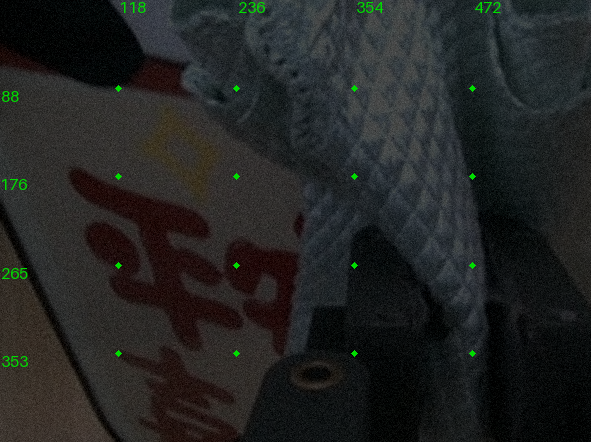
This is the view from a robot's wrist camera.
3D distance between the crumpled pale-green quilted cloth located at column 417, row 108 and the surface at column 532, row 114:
1.4 cm
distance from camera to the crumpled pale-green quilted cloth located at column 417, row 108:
7.9 cm
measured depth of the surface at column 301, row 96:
7.9 cm
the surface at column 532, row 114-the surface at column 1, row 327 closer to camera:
the surface at column 532, row 114
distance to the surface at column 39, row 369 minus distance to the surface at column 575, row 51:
22.2 cm
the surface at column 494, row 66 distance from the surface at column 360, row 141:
1.8 cm
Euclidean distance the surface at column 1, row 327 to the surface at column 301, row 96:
27.6 cm
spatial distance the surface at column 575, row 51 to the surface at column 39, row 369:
27.4 cm
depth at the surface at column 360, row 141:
8.0 cm
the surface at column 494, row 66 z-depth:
7.5 cm
